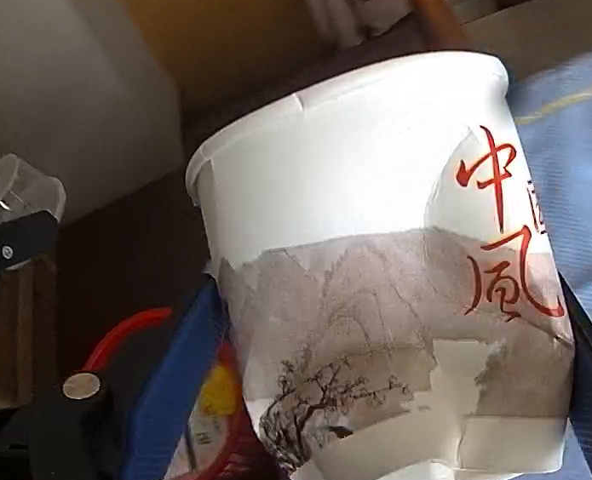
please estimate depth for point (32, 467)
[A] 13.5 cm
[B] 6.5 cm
B
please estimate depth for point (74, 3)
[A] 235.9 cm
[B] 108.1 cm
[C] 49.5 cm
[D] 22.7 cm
B
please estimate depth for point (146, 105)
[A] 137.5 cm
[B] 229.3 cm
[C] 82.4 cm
A
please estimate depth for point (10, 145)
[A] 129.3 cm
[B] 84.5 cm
A
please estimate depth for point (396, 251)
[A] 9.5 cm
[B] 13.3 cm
A
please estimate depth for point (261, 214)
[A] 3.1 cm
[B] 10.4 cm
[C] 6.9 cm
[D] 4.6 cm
B
